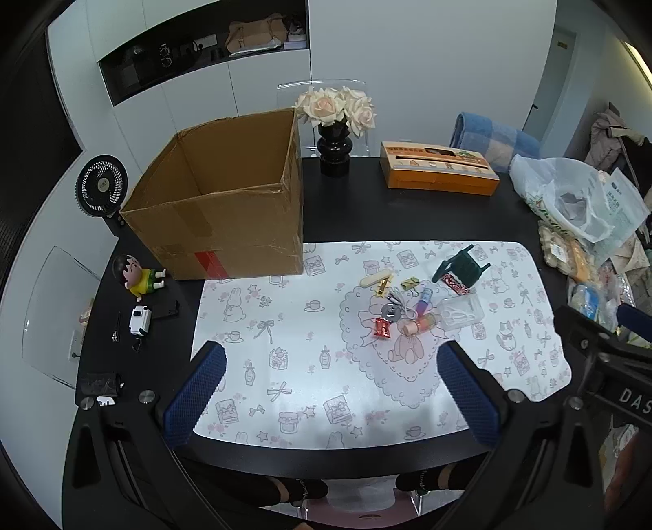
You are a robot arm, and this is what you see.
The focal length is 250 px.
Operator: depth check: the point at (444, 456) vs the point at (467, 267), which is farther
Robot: the point at (467, 267)
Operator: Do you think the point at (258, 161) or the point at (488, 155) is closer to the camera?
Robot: the point at (258, 161)
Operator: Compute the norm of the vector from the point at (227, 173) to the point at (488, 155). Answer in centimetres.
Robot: 94.7 cm
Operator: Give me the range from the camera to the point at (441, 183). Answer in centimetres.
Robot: 59.4 cm
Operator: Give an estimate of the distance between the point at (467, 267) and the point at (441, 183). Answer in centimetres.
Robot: 27.8 cm
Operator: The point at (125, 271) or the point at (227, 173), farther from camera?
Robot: the point at (227, 173)
